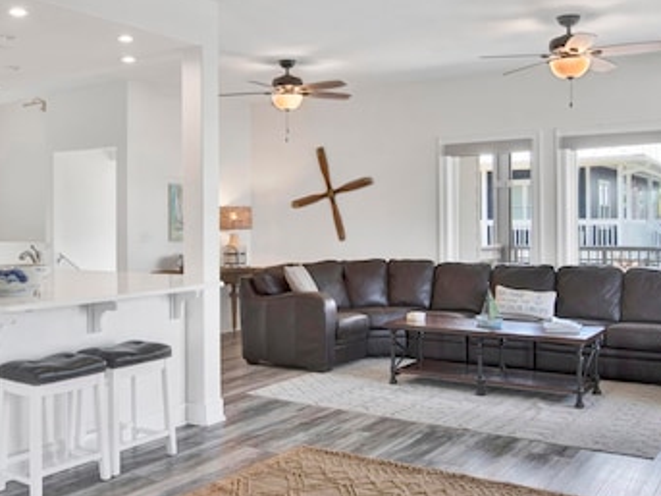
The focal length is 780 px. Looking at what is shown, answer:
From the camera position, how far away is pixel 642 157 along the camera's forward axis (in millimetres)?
7595

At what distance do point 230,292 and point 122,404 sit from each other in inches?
175

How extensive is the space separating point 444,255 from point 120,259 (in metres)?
3.45

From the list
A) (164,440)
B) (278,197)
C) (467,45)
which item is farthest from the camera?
(278,197)

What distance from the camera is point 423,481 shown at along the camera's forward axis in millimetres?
3965

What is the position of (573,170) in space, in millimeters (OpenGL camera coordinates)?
(2380, 771, -7940)

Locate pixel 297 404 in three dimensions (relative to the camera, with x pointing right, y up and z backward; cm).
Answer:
(-24, -110, -558)

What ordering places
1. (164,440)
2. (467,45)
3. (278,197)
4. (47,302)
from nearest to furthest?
1. (47,302)
2. (164,440)
3. (467,45)
4. (278,197)

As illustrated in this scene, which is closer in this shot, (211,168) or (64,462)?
(64,462)

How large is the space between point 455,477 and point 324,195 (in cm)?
547

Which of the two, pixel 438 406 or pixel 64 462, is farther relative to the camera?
pixel 438 406

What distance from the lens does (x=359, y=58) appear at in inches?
283

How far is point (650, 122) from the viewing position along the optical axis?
7393mm

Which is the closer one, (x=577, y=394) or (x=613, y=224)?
(x=577, y=394)

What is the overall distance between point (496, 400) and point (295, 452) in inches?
75.5

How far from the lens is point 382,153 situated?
349 inches

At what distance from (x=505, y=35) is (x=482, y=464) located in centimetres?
357

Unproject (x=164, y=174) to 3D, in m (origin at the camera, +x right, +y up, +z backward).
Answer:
(-1.77, 0.78, -8.13)

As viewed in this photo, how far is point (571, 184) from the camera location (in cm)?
795

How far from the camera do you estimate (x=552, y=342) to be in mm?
5587

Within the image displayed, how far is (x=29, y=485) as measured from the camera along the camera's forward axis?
3626mm

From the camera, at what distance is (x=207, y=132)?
494 centimetres

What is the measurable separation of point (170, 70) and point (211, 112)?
2.43 m
